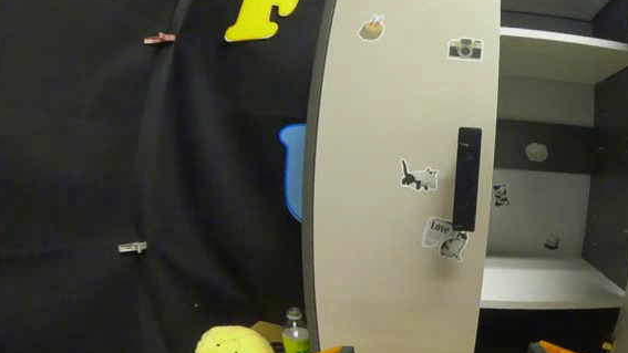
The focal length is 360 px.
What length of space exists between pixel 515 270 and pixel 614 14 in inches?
23.78

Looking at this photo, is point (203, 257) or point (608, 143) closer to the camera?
point (608, 143)

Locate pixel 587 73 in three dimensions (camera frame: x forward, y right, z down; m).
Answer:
(0.514, 0.500, -0.240)

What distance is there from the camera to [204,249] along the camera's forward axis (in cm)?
108.2

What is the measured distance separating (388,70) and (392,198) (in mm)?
203

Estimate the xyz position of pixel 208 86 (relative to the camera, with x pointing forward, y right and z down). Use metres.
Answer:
(1.027, -0.337, -0.295)

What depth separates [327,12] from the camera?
1.685 feet

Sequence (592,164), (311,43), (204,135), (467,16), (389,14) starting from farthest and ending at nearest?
(204,135), (311,43), (592,164), (389,14), (467,16)

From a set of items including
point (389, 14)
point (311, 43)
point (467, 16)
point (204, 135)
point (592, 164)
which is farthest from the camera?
point (204, 135)

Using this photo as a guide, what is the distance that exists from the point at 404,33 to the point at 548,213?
52.7 cm

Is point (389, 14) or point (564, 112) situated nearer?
point (389, 14)

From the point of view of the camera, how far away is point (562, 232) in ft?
2.075

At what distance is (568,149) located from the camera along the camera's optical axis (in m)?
0.611

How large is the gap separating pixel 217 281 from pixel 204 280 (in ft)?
0.149

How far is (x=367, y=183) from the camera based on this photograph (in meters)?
0.494

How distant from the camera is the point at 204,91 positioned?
103.0 cm

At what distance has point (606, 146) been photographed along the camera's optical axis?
50.9 centimetres

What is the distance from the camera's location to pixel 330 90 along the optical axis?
511 millimetres

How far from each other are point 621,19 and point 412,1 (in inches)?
14.71

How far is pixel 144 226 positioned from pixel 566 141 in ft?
3.858

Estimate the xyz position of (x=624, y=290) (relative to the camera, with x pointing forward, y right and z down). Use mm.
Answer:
(387, 477, 218)

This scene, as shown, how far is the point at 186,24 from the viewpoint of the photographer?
3.400 feet

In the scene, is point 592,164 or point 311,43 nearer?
point 592,164
